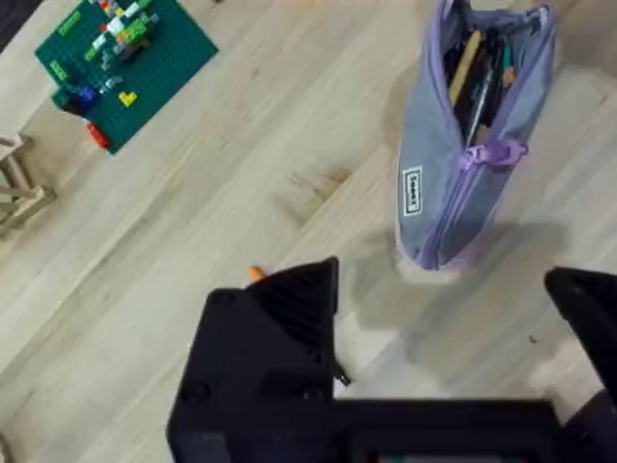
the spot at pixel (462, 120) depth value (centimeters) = 40
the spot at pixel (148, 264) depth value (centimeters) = 50
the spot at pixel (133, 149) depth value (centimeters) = 52
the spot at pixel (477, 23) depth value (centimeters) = 39
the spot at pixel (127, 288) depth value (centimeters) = 51
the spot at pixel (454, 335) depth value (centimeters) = 42
